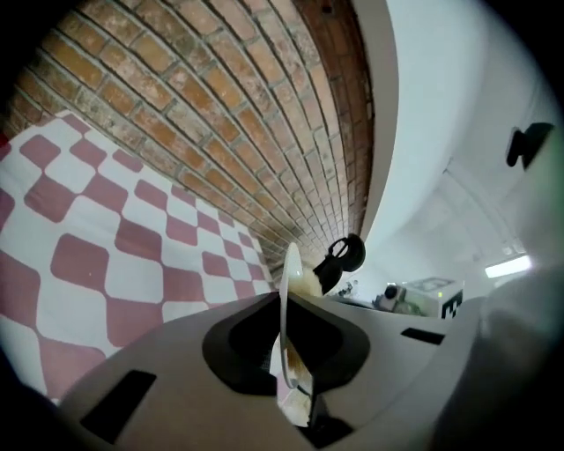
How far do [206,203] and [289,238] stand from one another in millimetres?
557

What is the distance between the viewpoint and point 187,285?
0.214 m

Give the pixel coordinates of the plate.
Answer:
[293,265]

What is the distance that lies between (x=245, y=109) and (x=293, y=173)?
0.915ft

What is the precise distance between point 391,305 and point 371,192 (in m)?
0.796

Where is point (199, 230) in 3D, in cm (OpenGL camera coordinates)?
(-22.0, -0.9, -33.2)

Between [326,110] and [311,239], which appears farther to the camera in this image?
[311,239]

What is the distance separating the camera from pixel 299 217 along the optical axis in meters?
0.719

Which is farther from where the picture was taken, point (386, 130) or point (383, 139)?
point (383, 139)

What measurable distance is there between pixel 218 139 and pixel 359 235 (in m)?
1.680

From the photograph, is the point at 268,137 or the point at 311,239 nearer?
the point at 268,137

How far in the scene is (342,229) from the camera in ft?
3.718

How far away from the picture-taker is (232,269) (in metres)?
0.362

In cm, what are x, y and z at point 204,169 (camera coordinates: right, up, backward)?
(-22.0, 16.8, -34.2)

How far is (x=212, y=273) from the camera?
290 millimetres

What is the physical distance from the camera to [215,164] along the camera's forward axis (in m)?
0.345

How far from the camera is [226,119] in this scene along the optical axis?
26.7 cm

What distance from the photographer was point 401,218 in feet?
4.947

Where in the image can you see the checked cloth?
(106, 229)
